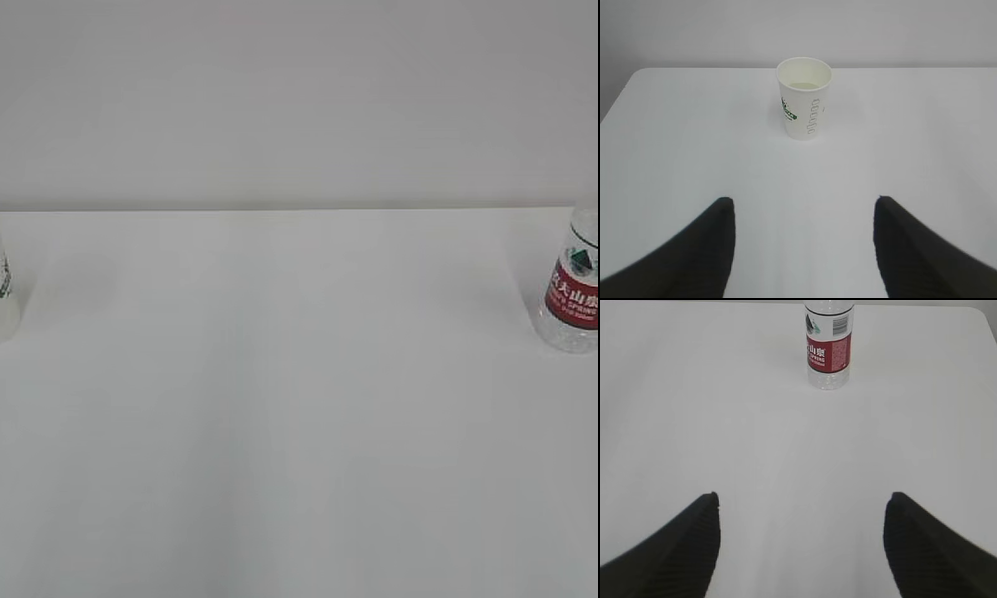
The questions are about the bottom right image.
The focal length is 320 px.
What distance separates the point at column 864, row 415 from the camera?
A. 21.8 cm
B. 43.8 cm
B. 43.8 cm
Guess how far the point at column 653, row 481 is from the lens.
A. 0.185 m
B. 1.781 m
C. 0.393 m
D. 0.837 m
C. 0.393 m
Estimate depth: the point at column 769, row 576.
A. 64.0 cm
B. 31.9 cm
B. 31.9 cm
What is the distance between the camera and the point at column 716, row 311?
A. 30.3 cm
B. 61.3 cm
B. 61.3 cm
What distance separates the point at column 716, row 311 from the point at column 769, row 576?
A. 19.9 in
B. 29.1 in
A. 19.9 in
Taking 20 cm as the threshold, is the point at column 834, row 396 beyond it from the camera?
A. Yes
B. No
A. Yes
